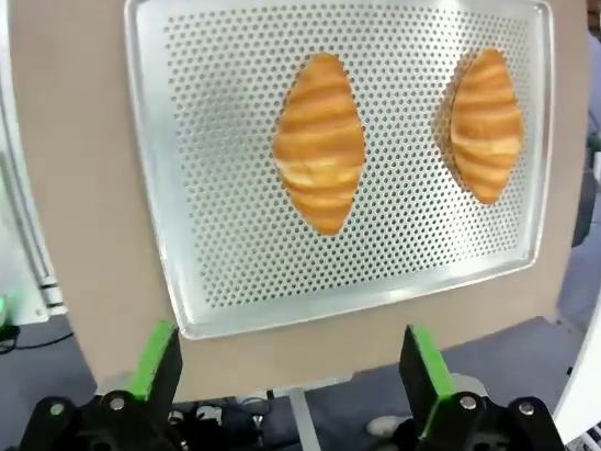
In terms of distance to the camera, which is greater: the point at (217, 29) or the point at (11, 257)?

the point at (11, 257)

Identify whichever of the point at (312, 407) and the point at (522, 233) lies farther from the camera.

the point at (312, 407)

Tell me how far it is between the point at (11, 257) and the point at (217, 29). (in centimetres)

roughly 38.6 centimeters

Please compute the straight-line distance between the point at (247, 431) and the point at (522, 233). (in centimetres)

roughly 162.6 centimeters

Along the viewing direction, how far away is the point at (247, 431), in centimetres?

roughly 165.0 centimeters

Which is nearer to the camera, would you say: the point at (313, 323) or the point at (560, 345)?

the point at (313, 323)

